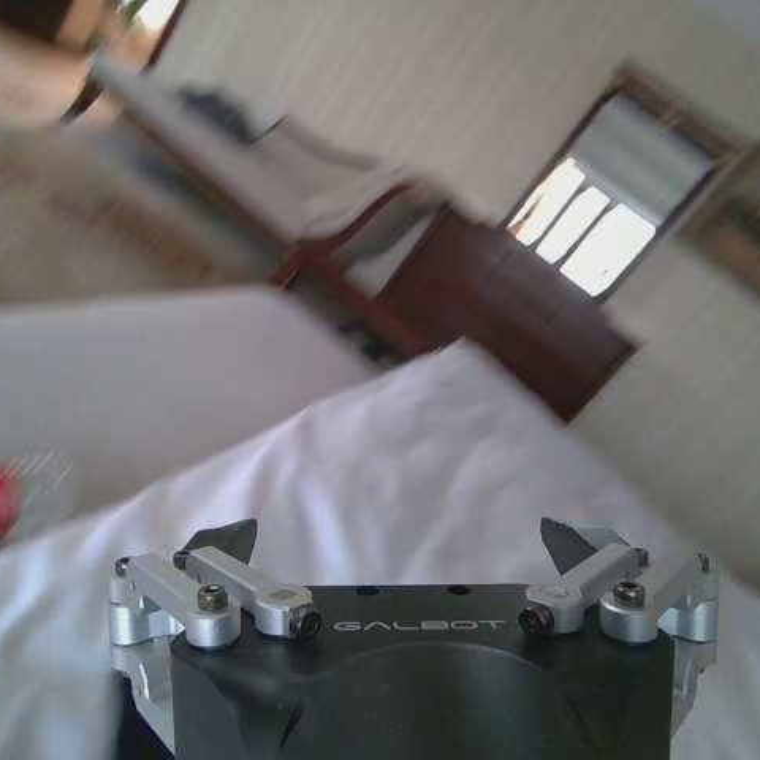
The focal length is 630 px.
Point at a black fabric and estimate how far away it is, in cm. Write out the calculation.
Pixel: (211, 103)
Endpoints: (185, 87), (252, 132)
Span in the image = √((252 − 185)² + (132 − 87)²) = 81 px
True span ≈ 44.8 cm
Distance = focal length × true span ÷ span in the image = 630 × 44.8 ÷ 81 = 348.4 cm
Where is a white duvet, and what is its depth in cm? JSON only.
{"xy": [421, 475], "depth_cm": 85.5}
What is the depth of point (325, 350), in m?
1.55
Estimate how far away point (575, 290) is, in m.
2.95
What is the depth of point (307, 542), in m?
0.58
